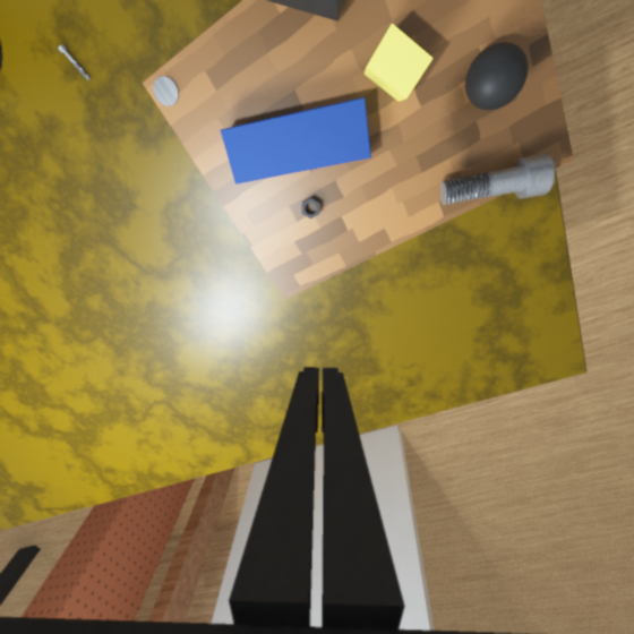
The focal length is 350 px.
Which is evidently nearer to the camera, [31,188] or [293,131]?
[293,131]

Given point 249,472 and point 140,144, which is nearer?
point 140,144

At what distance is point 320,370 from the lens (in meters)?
0.414

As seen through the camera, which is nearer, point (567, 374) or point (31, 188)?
point (31, 188)

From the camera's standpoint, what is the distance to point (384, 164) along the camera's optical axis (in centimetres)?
29.8

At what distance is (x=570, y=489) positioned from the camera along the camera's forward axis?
170.5cm

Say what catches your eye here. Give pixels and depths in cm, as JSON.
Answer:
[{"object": "coin", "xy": [165, 91], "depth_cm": 28.2}, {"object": "ball", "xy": [496, 76], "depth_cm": 23.1}, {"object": "nut", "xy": [308, 213], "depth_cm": 31.8}, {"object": "block", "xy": [397, 63], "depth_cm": 23.0}, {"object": "bolt", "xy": [516, 180], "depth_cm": 27.4}]

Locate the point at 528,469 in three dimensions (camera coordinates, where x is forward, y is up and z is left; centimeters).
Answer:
(165.8, -72.4, -100.3)

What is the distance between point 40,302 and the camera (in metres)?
0.398

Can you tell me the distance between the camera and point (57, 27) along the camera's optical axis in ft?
0.884

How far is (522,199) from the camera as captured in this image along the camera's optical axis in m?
0.304

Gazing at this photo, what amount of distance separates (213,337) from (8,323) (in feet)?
0.817

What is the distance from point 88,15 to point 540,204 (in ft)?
1.287

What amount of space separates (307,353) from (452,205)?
0.215m

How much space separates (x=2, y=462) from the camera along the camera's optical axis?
55.6cm

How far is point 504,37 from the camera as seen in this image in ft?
0.824

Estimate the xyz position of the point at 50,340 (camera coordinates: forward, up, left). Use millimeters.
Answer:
(424, -28, 324)

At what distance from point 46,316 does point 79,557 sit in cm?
116.1
